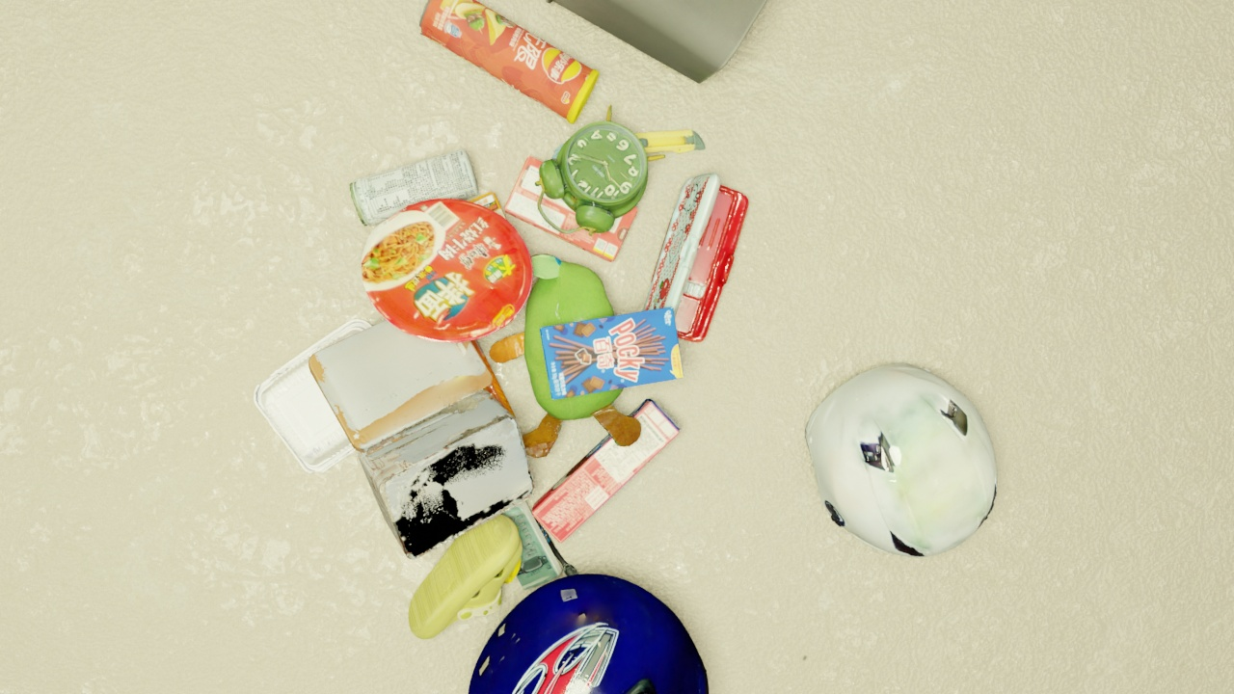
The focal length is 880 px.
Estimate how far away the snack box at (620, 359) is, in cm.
102.6
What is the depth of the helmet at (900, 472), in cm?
109.8
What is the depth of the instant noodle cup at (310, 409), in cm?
108.2
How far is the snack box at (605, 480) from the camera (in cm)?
111.3
